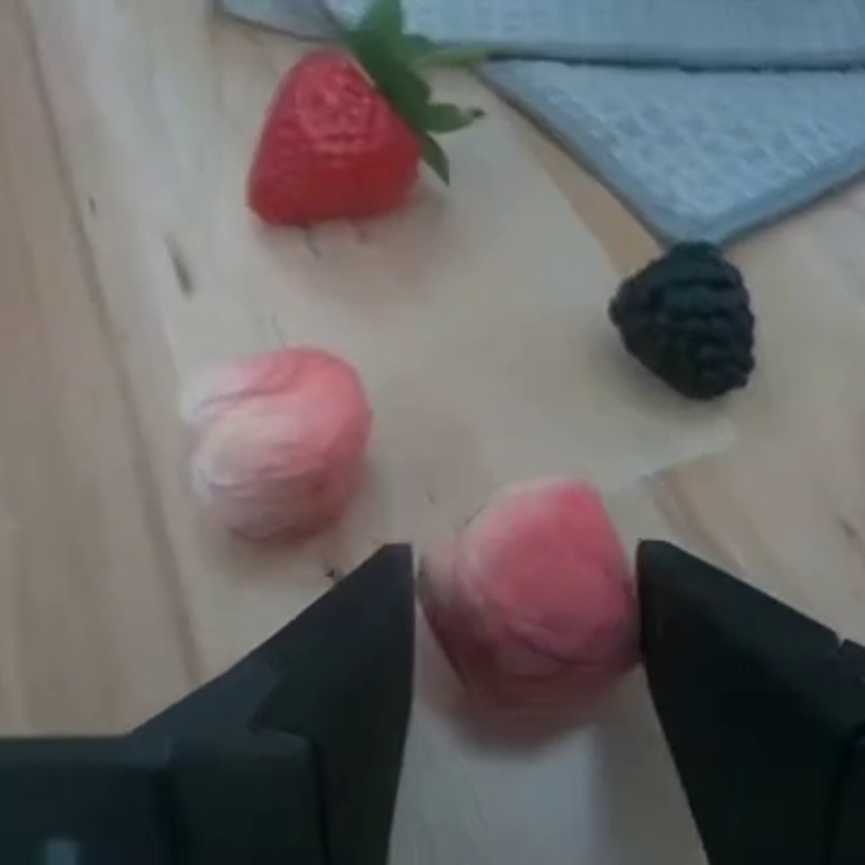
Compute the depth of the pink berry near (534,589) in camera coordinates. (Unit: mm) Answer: Around 101 mm.
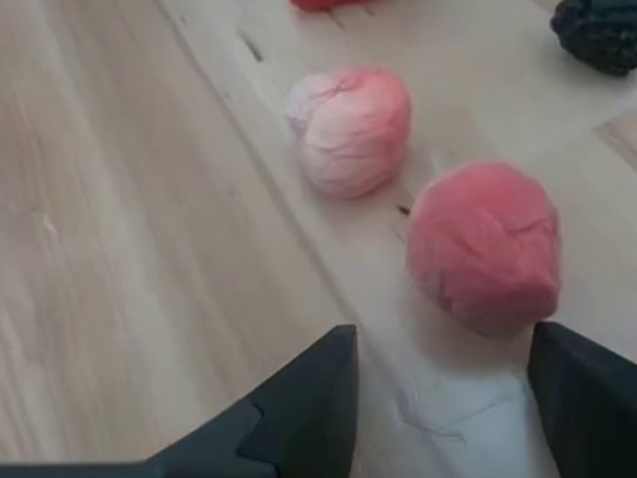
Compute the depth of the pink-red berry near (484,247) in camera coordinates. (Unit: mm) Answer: Around 98 mm.
